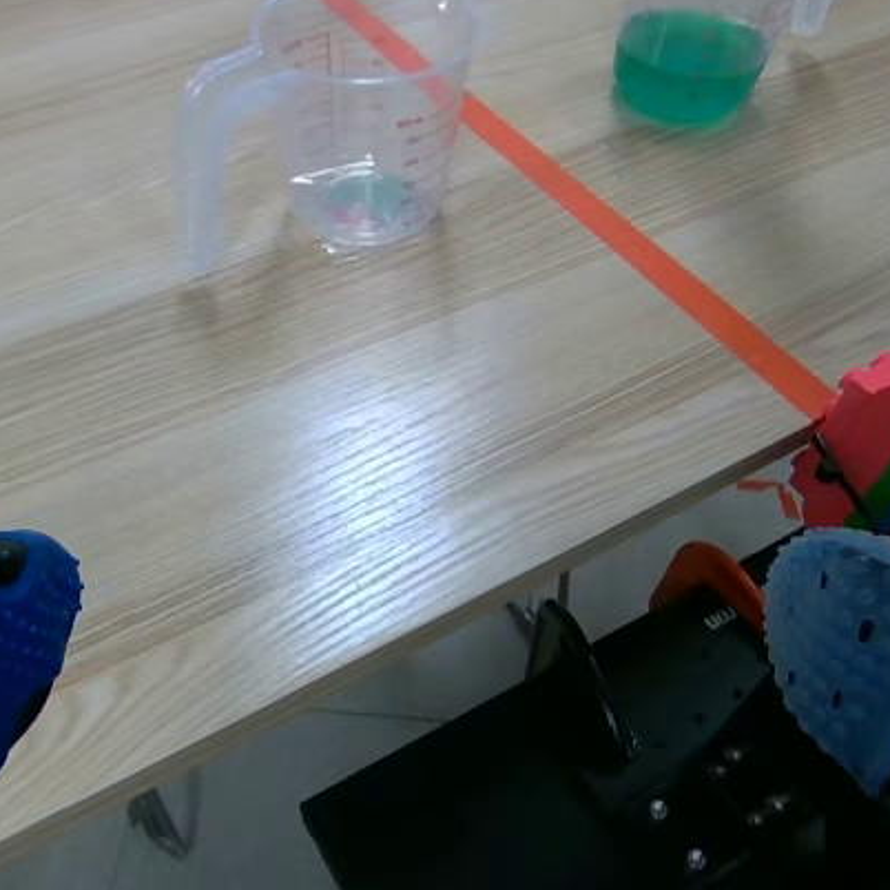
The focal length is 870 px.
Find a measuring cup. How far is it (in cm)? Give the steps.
Location: (364, 125)
Edges: (180, 130), (454, 130)
Apparent span = 454 − 180 = 274 px
True span ≈ 11.4 cm
Distance from the camera = focal length × true span ÷ apparent span = 870 × 11.4 ÷ 274 = 36.2 cm
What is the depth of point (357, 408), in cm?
34.9
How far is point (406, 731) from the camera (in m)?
1.003
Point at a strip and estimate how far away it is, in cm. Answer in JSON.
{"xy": [782, 373], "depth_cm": 35.5}
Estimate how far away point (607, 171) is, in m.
0.436
